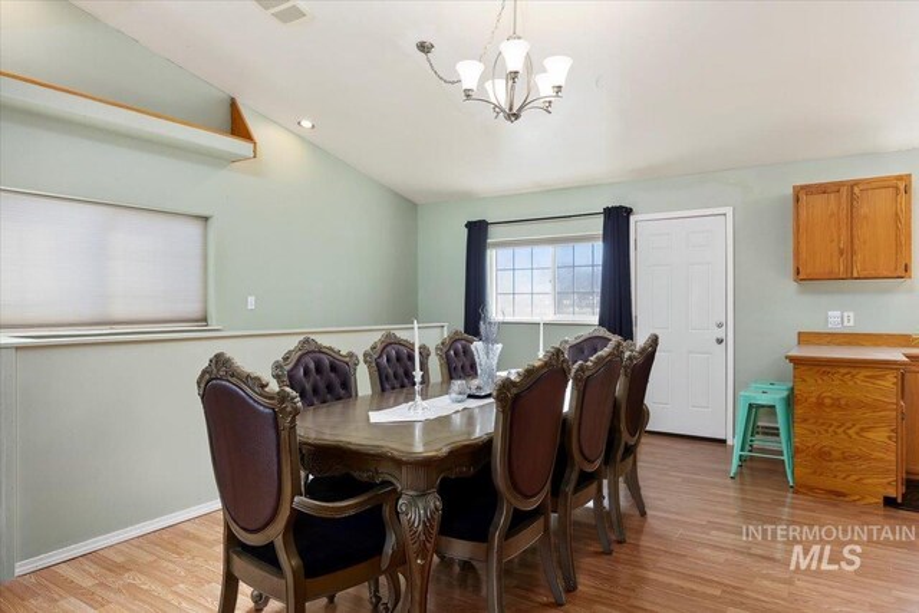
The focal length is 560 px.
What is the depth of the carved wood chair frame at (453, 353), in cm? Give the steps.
Opposite edges: (455, 330), (455, 380)
True span ~ 33.0 cm
Span in the image = 380 - 330 = 50 px
Depth = focal length * true span / span in the image = 560 * 33.0 / 50 = 369.6 cm
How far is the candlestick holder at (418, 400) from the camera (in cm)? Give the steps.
Opposite edges: (421, 371), (415, 414)
True span ~ 20.0 cm
Span in the image = sqrt((421 - 415)**2 + (414 - 371)**2) = 43 px
Depth = focal length * true span / span in the image = 560 * 20.0 / 43 = 260.5 cm
